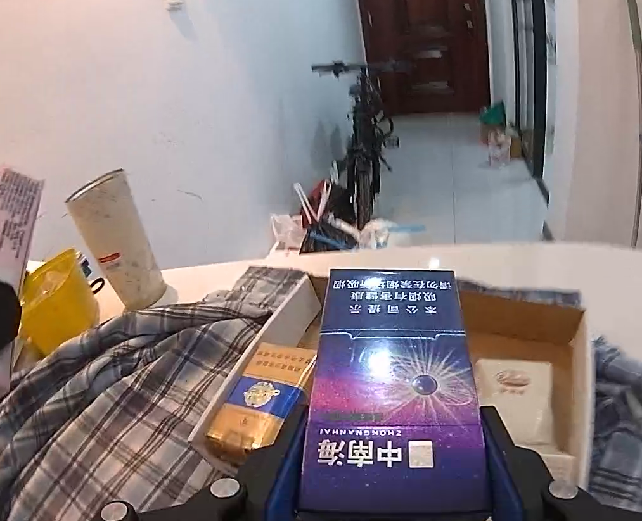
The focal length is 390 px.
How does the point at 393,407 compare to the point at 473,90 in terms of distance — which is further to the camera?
the point at 473,90

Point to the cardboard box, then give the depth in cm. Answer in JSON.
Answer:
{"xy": [579, 334], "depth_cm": 22.9}

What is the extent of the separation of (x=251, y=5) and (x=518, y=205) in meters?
1.721

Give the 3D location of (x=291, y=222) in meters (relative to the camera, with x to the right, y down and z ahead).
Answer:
(-0.132, -0.167, 1.708)

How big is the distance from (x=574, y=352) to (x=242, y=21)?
1.708 m

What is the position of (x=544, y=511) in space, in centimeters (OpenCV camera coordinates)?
(4.4, 5.1, 5.7)

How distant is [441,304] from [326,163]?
2435 millimetres

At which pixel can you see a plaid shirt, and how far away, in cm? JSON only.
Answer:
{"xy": [106, 398], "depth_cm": 31.3}

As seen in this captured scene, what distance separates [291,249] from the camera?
1640mm

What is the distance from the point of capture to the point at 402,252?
437 millimetres

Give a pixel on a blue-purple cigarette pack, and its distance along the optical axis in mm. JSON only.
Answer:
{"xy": [394, 398], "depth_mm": 102}

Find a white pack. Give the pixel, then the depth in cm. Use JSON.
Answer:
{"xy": [518, 392], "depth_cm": 20.9}

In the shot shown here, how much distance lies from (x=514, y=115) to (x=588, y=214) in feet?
5.766

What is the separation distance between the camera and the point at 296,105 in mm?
2036

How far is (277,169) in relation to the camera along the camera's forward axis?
1.821 meters

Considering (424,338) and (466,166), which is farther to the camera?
(466,166)

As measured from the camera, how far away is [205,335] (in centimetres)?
35.4

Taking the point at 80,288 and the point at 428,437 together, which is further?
the point at 80,288

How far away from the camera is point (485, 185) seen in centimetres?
221.8

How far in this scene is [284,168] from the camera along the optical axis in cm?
189.8

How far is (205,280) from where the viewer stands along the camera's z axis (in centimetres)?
48.7
